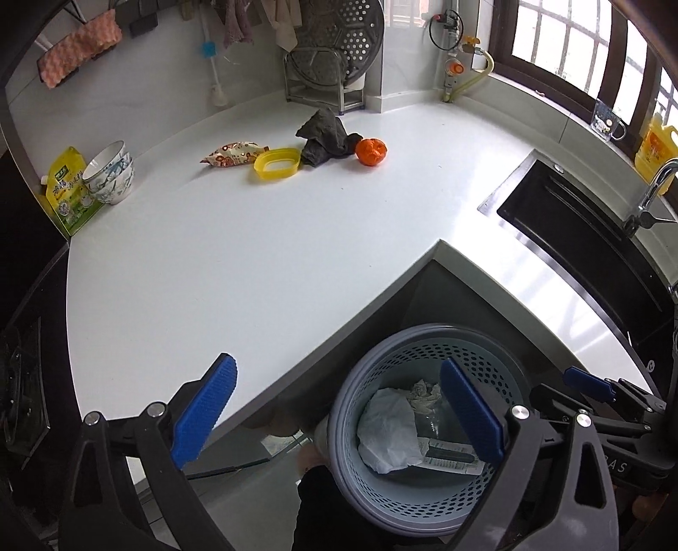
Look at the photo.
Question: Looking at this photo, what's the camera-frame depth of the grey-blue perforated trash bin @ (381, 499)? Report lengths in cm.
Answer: Maybe 23.9 cm.

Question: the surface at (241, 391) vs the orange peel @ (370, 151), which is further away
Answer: The orange peel @ (370, 151) is deeper.

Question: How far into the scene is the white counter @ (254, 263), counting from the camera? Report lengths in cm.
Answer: 27.0 cm, roughly.

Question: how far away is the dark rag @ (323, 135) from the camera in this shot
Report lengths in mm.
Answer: About 352 mm from the camera.

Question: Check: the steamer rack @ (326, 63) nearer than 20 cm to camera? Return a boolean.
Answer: False

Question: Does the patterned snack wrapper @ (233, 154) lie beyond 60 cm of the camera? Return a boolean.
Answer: False

